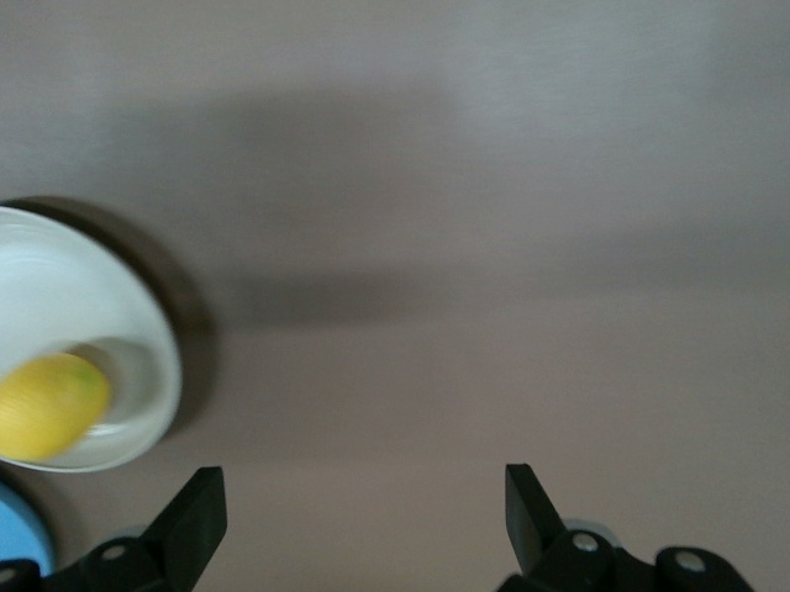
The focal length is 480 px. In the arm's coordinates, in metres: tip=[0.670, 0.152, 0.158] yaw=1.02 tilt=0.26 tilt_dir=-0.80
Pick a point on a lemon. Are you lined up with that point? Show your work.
Lemon: pixel (49, 405)
Spot straight below the gripper: (395, 298)
Gap right in the picture ≈ -0.208 m
Gap up in the picture ≈ -0.049 m
Picture right, in the arm's axes = (cos(yaw), sin(yaw)) = (cos(1.02), sin(1.02)) = (0.523, 0.852)
Picture up, in the arm's axes = (-sin(yaw), cos(yaw)) = (-0.852, 0.523)
Move = gap right × picture right + gap up × picture up = -0.208 × (0.523, 0.852) + (-0.049) × (-0.852, 0.523) = (-0.067, -0.203) m
Target = tip + move = (0.670, 0.152) + (-0.067, -0.203) = (0.603, -0.051) m
Distance to move = √((-0.067)² + (-0.203)²) = 0.214 m
Lined up (within 0.02 m)? 0.214 ≥ 0.02, so no
